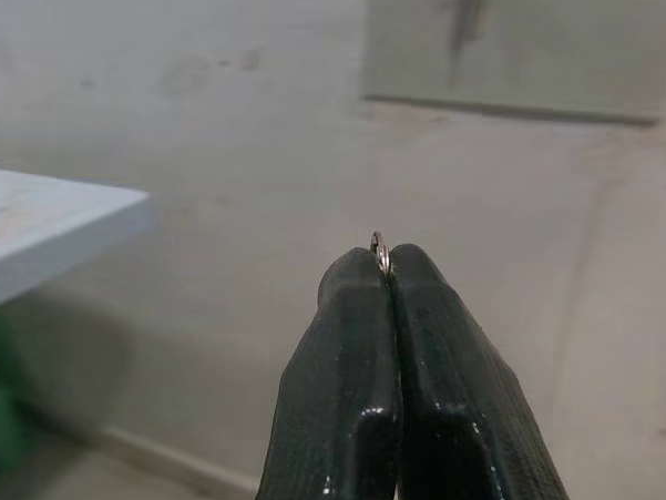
- How far is the spot at x=576, y=196 from where the picture was taken? Roughly is fine.
- approximately 18 inches
- Work out how far the spot at x=417, y=411 is from the camera's viewpoint. Roughly is fine.
- approximately 2 inches
- Looking at this photo, what's the depth of the spot at x=83, y=402? Roughly is fine.
- approximately 37 inches
- From this vantage point, how far off is the spot at x=371, y=92? Roughly is fine.
- approximately 19 inches
- Could you estimate how far the spot at x=347, y=78 is from the camera? Roughly is fine.
- approximately 19 inches
